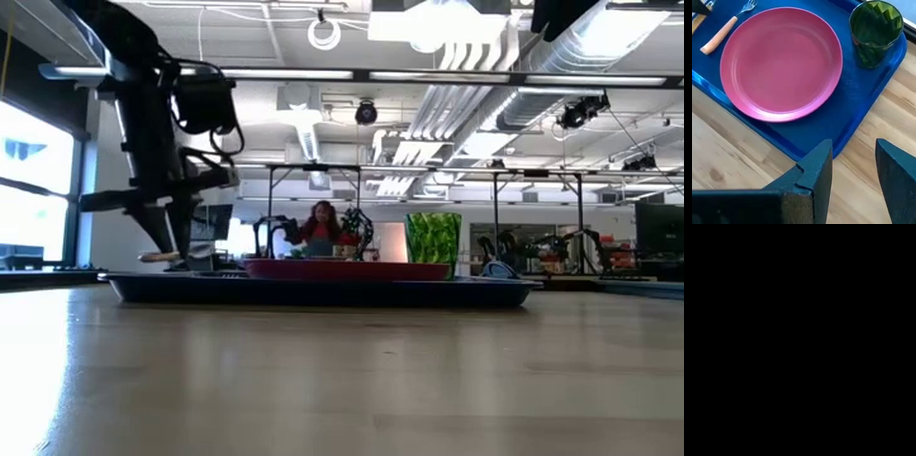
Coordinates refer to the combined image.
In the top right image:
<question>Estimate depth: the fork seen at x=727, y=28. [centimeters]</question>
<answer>Approximately 49.7cm.</answer>
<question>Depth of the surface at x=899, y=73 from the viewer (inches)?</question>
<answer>I'd estimate 16.0in.</answer>
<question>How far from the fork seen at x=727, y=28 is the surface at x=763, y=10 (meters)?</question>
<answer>Close to 0.092m.</answer>
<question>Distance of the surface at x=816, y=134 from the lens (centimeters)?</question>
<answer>It's roughly 41.1cm from the lens.</answer>
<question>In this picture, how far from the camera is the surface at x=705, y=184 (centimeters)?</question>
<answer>The surface at x=705, y=184 sits about 43.7cm away.</answer>
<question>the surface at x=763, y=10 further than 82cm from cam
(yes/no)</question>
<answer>No</answer>
